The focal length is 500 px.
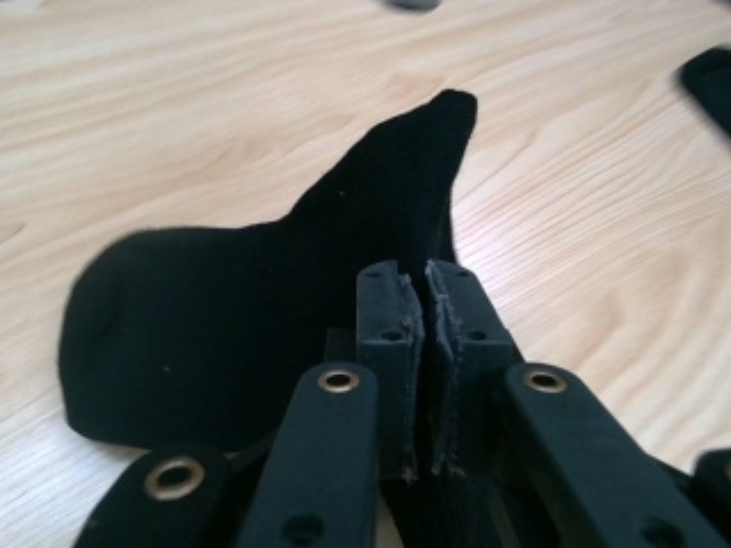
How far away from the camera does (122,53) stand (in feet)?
0.90

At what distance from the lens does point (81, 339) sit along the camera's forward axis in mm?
175

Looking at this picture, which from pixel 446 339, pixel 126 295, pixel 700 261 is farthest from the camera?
pixel 700 261

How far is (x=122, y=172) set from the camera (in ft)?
0.74

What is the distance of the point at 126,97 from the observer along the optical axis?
0.26 metres

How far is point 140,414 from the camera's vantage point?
6.41 inches

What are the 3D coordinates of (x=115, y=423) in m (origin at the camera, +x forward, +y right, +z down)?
(0.160, -0.081, 0.049)

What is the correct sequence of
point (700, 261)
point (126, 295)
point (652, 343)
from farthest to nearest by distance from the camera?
1. point (700, 261)
2. point (652, 343)
3. point (126, 295)

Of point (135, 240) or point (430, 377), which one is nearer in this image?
point (430, 377)

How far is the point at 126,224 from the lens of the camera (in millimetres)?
211

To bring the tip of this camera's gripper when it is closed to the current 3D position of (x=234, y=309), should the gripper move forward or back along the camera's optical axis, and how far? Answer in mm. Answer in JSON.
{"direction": "forward", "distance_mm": 70}

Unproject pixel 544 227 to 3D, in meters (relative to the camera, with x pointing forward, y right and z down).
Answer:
(0.240, 0.087, -0.023)

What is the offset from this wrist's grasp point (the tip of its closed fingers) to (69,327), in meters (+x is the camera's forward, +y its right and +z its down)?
(0.064, -0.116, 0.012)

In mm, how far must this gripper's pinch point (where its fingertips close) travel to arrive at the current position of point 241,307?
90

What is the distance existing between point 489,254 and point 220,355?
0.411 ft

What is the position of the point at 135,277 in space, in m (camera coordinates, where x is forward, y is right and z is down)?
(0.190, -0.088, 0.001)

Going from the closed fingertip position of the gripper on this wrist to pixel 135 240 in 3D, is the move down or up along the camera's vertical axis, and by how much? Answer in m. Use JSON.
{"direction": "up", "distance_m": 0.021}

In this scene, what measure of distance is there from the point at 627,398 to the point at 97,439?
192 millimetres

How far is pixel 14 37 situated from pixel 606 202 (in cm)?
33.1

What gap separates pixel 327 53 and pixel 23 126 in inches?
6.58

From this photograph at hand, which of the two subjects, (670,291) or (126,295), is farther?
(670,291)

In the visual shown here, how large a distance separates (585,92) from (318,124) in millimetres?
174

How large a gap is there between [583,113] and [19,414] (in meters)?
0.32

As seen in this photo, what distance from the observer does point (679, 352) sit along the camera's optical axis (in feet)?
0.68

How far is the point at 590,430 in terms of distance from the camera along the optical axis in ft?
0.20

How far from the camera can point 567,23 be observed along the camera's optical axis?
359 mm
